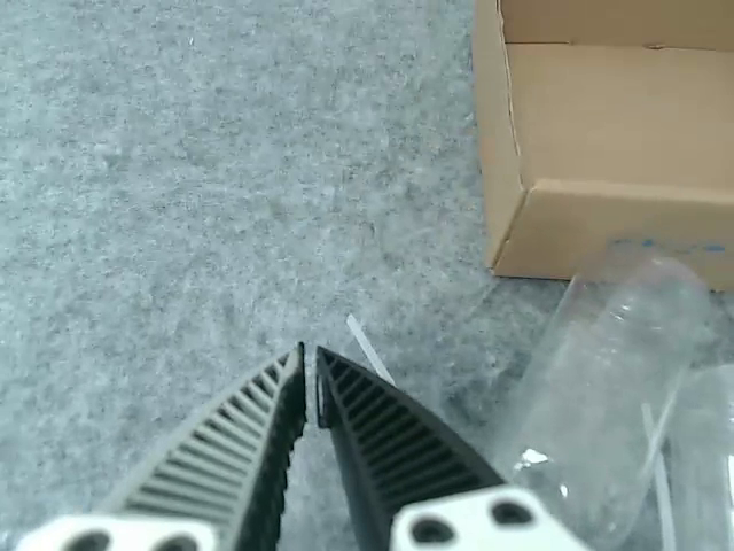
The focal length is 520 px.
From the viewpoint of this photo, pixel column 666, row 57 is 27.2 centimeters away.
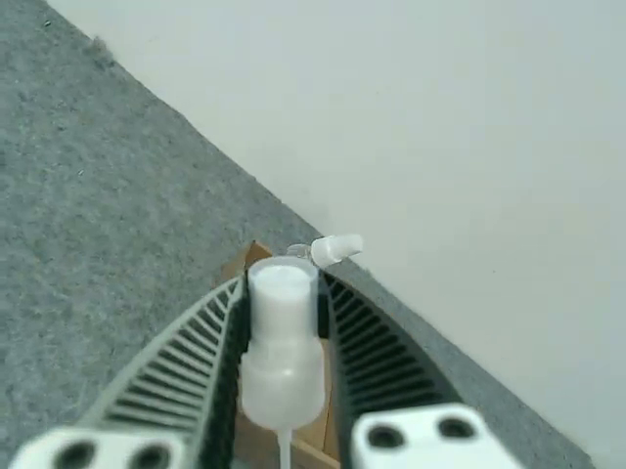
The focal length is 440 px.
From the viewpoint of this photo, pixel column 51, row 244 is 31.9 centimeters away.
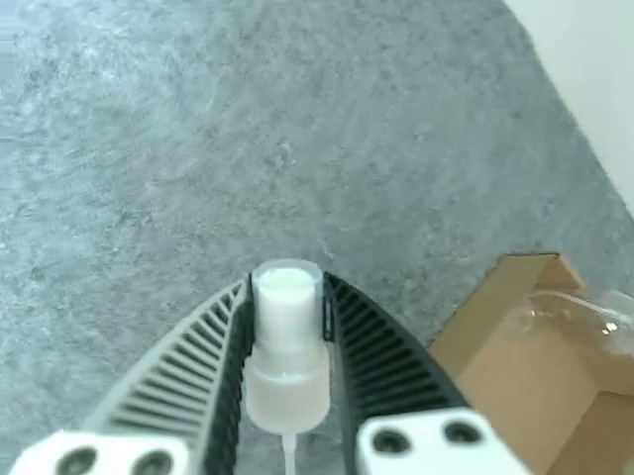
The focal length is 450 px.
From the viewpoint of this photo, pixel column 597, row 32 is 37.4 centimeters away.
